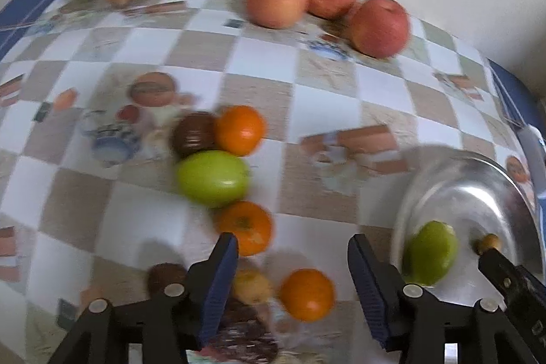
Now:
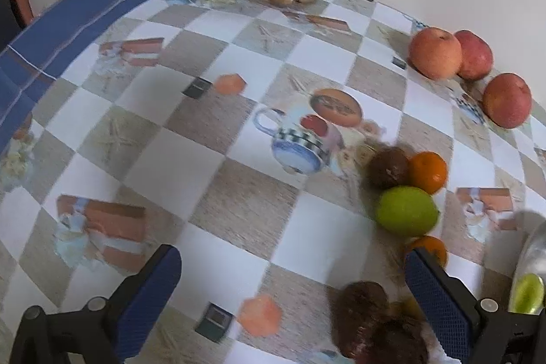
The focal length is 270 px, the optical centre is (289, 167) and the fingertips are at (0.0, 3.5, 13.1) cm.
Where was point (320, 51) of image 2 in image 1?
[145, 39]
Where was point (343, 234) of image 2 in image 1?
[154, 215]
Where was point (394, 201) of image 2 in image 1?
[189, 170]
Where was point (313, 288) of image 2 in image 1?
[130, 274]
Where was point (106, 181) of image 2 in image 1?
out of view
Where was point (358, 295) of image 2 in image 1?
[150, 278]
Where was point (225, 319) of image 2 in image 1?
[72, 311]
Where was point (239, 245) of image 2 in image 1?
[71, 243]
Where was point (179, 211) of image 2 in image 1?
[32, 223]
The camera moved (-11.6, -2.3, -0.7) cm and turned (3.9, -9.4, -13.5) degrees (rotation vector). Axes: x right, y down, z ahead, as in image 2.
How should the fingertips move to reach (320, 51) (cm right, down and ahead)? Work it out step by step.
Match in image 1: (145, 39)
Lens distortion: too large to triangulate
Estimated depth ≈ 28.2 cm
Right of the camera ≈ 3.4 cm
Down from the camera ≈ -13.1 cm
Offset = (right, down, depth) − fingertips = (3.4, -13.1, 28.2) − (0.0, 3.5, 13.1) = (3.4, -16.6, 15.1) cm
Between the fingers? no
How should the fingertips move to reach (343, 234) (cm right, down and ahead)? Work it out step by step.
Match in image 1: (154, 215)
Lens distortion: too large to triangulate
Estimated depth ≈ 19.7 cm
Right of the camera ≈ 4.1 cm
Down from the camera ≈ 5.0 cm
Offset = (right, down, depth) − fingertips = (4.1, 5.0, 19.7) − (0.0, 3.5, 13.1) = (4.1, 1.5, 6.6) cm
Between the fingers? no
